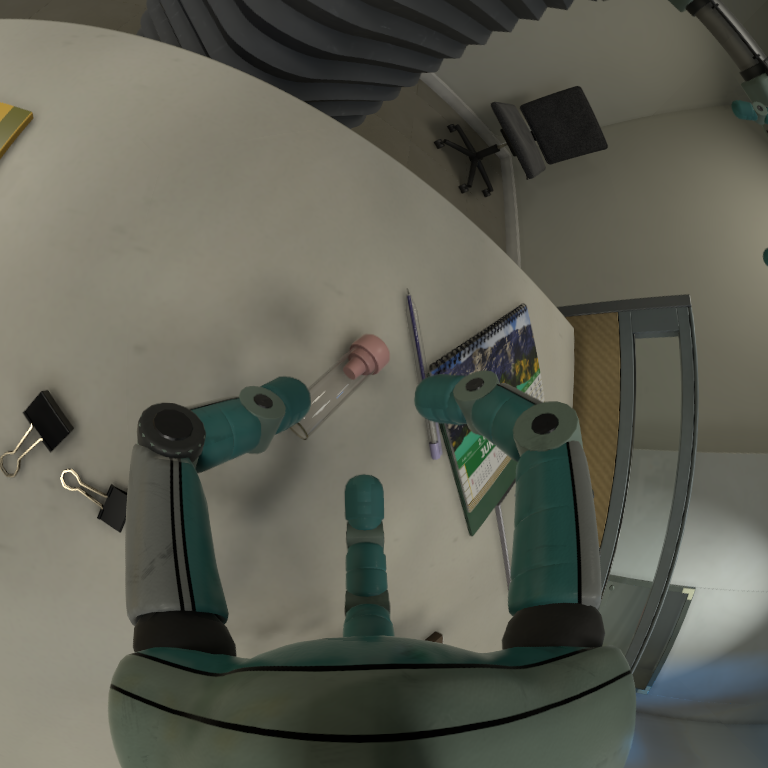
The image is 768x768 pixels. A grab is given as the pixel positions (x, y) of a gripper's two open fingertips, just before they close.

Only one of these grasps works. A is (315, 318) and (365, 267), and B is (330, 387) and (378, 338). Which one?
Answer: B

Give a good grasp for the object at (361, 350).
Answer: [[352, 320], [359, 394]]

